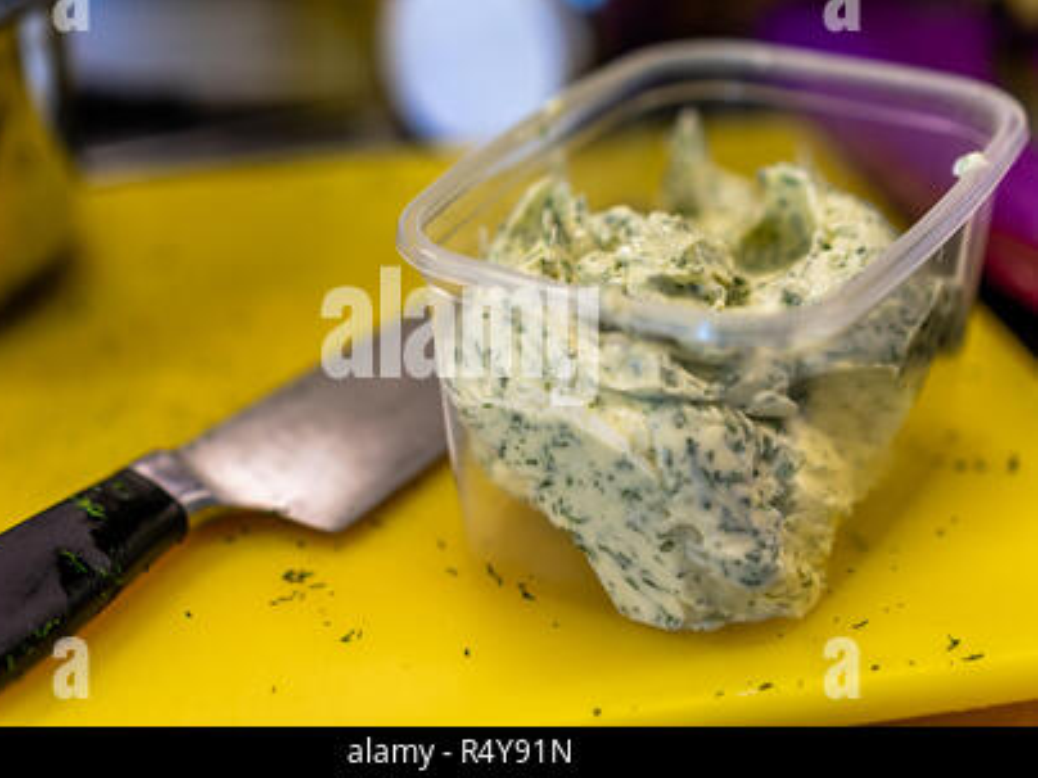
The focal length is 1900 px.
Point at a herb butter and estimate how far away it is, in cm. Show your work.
Pixel: (702, 419)
Edges: (656, 625), (764, 168)
Apparent span = √((764 - 656)² + (625 - 168)²) = 470 px
True span ≈ 8.3 cm
Depth = focal length · true span / apparent span = 1900 · 8.3 / 470 = 33.6 cm
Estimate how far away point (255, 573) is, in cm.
36.3
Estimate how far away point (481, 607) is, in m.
0.35
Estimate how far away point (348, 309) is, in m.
0.45
